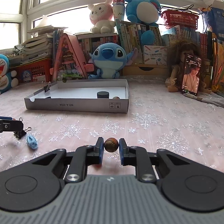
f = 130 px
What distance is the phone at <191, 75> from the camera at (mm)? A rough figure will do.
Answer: approx. 426 mm
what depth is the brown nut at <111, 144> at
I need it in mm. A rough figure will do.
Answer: approx. 127 mm
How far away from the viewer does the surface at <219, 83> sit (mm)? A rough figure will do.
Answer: approx. 506 mm
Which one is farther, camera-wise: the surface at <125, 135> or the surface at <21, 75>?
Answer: the surface at <21, 75>
